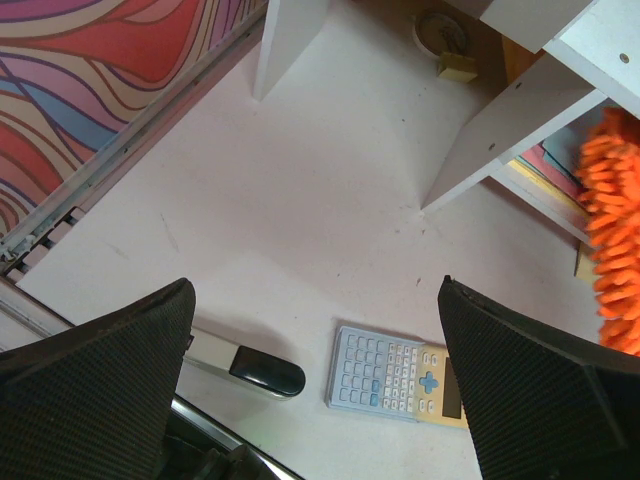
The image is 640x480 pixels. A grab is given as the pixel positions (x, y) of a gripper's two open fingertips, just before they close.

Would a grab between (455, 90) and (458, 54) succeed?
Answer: Yes

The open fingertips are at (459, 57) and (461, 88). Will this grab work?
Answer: Yes

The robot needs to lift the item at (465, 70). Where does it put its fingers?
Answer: [[443, 49], [467, 93]]

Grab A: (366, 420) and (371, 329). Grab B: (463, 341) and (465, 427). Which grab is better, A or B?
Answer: A

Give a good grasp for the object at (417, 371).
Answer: [[388, 424], [398, 335]]

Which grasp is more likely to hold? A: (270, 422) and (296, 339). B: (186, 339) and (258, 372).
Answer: A

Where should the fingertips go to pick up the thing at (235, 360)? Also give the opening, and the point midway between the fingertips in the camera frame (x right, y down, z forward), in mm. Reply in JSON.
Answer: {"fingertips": [[235, 392], [257, 339]], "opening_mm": 50, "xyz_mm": [-67, 116, 360]}

